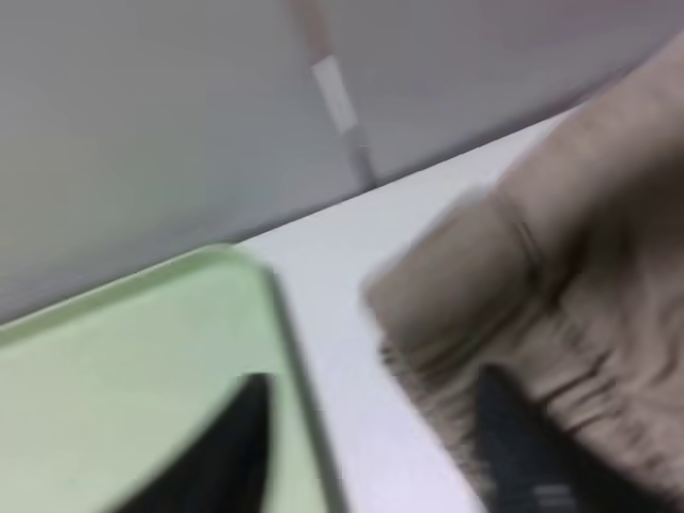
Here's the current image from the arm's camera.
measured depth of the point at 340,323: 314 mm
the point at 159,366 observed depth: 342 mm
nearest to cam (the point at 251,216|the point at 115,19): the point at 115,19
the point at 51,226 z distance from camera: 362 mm
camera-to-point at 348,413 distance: 277 mm
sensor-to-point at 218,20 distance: 294 mm
